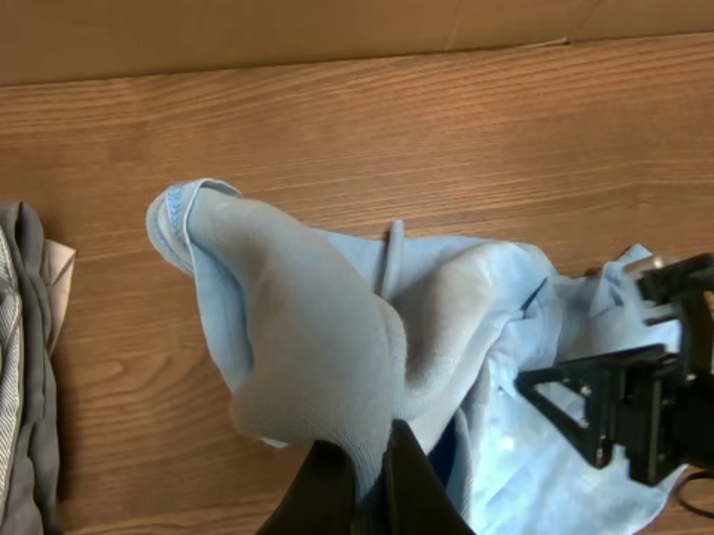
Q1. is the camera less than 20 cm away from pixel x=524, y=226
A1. No.

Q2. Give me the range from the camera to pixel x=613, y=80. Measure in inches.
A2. 18.9 in.

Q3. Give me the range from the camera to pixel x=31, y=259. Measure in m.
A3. 0.355 m.

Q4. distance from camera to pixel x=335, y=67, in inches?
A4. 18.2 in.

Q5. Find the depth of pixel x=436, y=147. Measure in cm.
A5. 45.4 cm.

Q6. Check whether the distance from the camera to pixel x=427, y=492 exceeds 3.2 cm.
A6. Yes.

